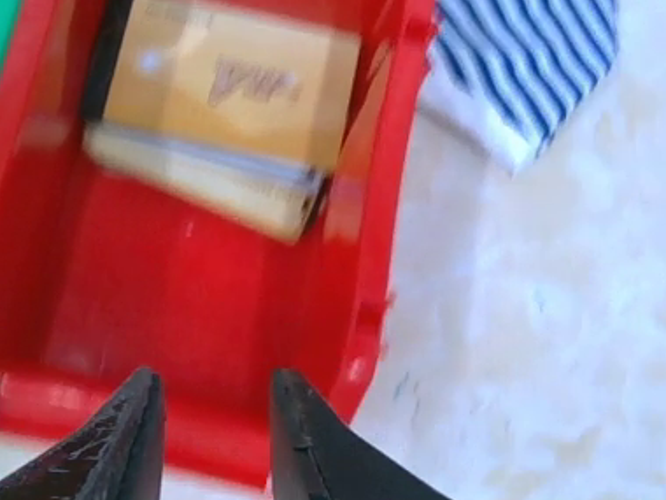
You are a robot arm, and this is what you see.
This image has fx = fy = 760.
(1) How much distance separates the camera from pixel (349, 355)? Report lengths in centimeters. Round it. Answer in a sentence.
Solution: From where the picture was taken, pixel (349, 355) is about 21 cm away.
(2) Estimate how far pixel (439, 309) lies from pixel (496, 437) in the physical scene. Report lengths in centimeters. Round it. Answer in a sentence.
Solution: The Euclidean distance from pixel (496, 437) to pixel (439, 309) measures 5 cm.
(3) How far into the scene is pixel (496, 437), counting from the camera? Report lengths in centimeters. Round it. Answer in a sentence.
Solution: Pixel (496, 437) has a depth from the camera of 29 cm.
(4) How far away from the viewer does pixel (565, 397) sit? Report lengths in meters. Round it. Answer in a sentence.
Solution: Relative to the camera, pixel (565, 397) sits at a depth of 0.30 m.
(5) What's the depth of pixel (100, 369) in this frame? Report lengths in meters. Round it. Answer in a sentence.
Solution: Relative to the camera, pixel (100, 369) sits at a depth of 0.27 m.
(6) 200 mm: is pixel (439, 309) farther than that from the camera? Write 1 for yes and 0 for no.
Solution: 1
